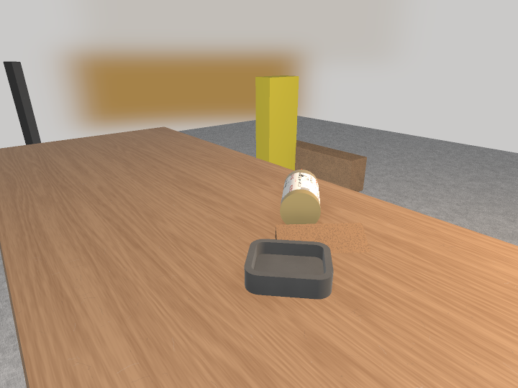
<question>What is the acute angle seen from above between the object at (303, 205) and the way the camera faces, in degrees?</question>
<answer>roughly 8 deg</answer>
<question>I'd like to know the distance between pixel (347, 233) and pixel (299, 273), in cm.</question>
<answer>roughly 11.5 cm</answer>
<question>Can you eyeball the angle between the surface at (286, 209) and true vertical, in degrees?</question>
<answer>roughly 0 deg</answer>
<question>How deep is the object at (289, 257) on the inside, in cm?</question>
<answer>roughly 1.8 cm</answer>
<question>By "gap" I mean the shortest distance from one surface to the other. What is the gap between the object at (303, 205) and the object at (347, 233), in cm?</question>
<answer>roughly 1.8 cm</answer>
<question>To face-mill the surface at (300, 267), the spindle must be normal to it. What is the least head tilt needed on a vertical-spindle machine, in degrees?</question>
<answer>roughly 0 deg</answer>
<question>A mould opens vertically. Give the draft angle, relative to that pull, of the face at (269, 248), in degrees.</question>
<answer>roughly 0 deg</answer>
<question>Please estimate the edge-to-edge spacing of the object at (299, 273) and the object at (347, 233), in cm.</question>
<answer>roughly 0.5 cm</answer>
